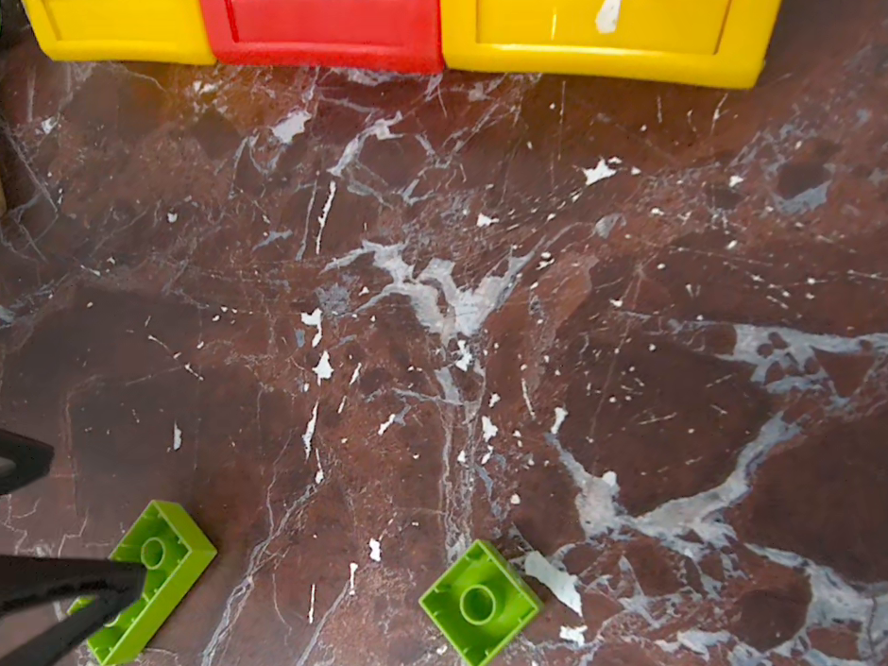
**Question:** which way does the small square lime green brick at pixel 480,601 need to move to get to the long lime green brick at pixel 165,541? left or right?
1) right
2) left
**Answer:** 2

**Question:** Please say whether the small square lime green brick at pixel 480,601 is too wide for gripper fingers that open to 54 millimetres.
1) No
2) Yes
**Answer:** 1

